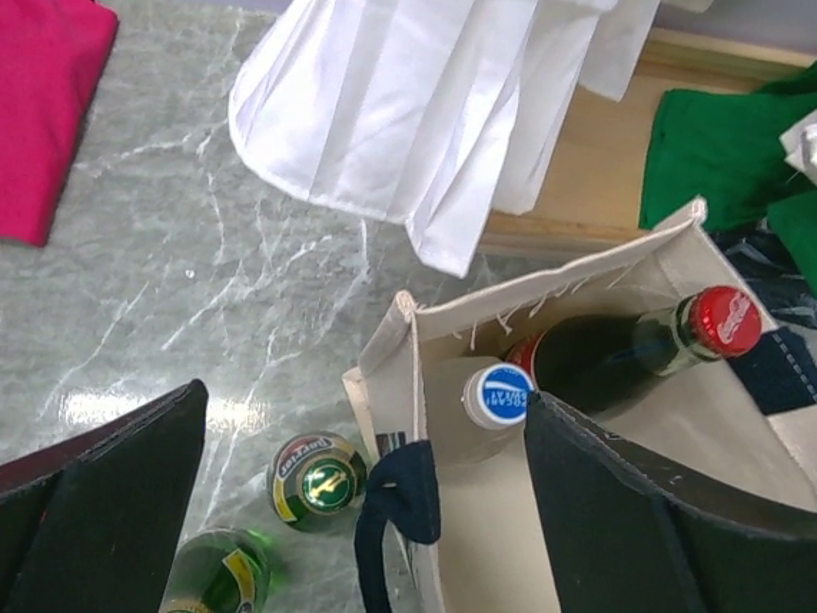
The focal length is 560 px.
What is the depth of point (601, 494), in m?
0.096
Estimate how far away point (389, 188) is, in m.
0.203
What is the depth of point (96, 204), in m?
0.467
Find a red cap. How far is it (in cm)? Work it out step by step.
Position in the image: (724, 320)
Edges: (710, 288), (742, 352)
Span in the image = √((742 - 710)² + (352 - 288)²) = 72 px
True span ≈ 2.7 cm
Distance = focal length · true span / span in the image = 560 · 2.7 / 72 = 21.0 cm
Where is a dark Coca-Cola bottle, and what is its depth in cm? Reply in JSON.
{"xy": [594, 360], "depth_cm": 27.3}
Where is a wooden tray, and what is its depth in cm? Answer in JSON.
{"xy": [604, 191], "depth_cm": 54.8}
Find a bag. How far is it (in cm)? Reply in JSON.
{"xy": [743, 431], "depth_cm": 27.7}
